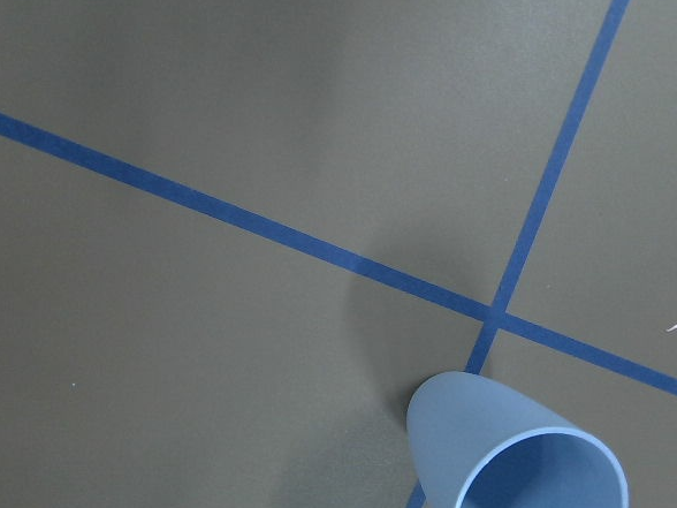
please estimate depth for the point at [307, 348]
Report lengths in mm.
That's 298 mm.
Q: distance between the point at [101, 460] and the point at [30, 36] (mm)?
About 218 mm, straight-line.
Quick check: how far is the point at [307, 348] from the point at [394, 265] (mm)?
Somewhere around 67 mm.
